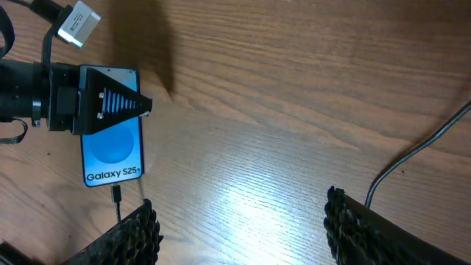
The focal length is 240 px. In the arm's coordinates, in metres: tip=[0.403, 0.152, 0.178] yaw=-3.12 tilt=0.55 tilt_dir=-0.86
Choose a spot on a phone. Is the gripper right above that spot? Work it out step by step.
Phone: at (112, 146)
Going straight down, the gripper lands at: (294, 160)
Offset right in the image ≈ -0.227 m
Offset up in the image ≈ 0.010 m
Image right, in the arm's axes = (cos(yaw), sin(yaw)) = (cos(-3.12), sin(-3.12)) = (-1.000, -0.022)
Image up, in the arm's axes = (-sin(yaw), cos(yaw)) = (0.022, -1.000)
Move = offset right × image right + offset up × image up = -0.227 × (-1.000, -0.022) + 0.010 × (0.022, -1.000) = (0.227, -0.005) m
New position = tip + move = (0.403, 0.152) + (0.227, -0.005) = (0.630, 0.147) m
Distance to move = √(0.227² + (-0.005)²) = 0.227 m
Lined up (within 0.02 m)? 0.227 ≥ 0.02, so no
